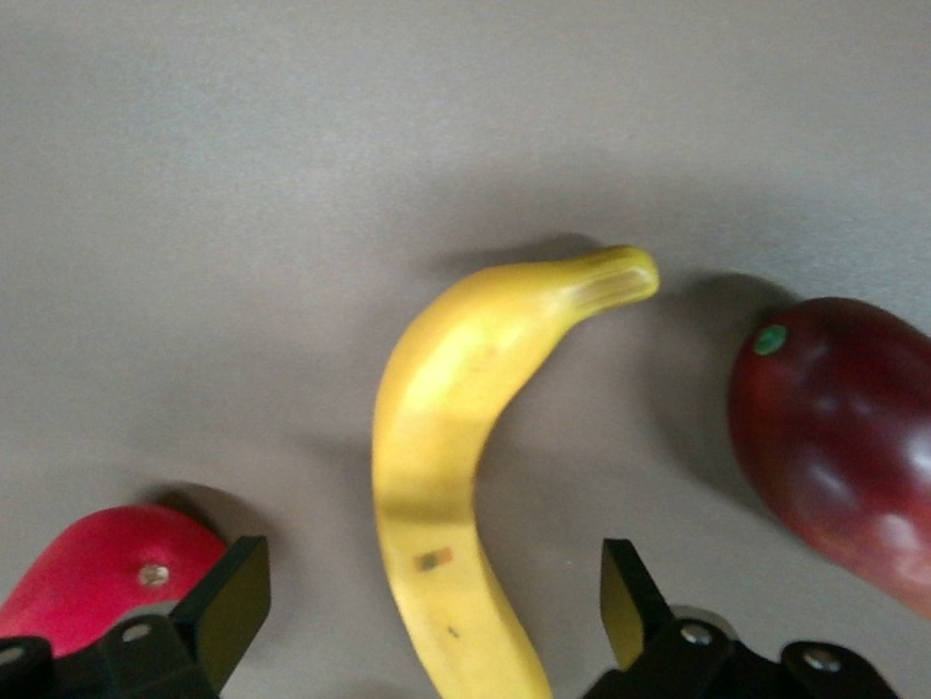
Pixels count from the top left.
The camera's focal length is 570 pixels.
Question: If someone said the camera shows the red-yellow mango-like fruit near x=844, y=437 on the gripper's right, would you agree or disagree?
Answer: Agree

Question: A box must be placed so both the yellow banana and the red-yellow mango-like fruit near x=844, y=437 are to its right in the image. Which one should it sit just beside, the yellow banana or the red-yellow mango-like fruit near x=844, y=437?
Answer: The yellow banana

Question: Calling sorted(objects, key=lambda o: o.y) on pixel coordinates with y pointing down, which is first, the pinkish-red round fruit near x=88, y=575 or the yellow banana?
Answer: The yellow banana

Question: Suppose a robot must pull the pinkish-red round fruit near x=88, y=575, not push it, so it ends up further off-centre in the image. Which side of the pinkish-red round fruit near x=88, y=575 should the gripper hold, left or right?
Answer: Left

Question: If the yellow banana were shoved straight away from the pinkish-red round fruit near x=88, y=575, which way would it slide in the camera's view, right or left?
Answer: Right

